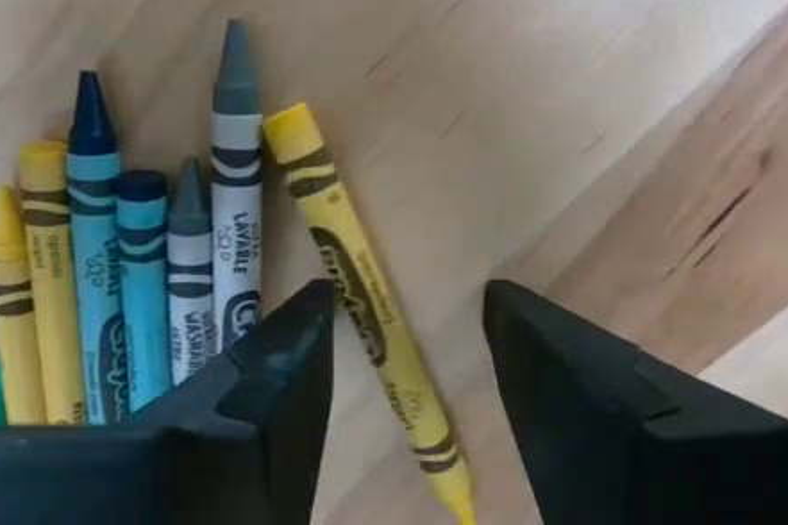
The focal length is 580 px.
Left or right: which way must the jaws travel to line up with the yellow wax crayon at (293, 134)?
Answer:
left
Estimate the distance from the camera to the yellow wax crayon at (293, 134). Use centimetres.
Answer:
9
